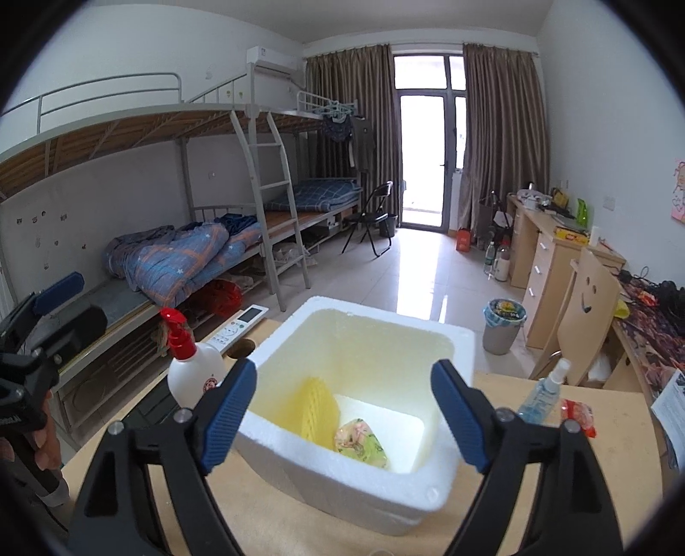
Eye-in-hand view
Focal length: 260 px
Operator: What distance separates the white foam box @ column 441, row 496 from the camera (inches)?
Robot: Depth: 4.1 inches.
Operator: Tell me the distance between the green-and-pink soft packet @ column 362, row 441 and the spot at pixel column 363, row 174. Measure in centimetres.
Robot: ~356.7 centimetres
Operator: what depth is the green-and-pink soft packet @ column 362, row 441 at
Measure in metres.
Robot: About 0.245 metres from the camera.
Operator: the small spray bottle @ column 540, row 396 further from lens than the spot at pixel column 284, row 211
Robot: no
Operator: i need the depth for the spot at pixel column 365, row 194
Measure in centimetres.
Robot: Somewhere near 347.0 centimetres.
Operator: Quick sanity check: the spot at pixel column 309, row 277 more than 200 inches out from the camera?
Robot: no
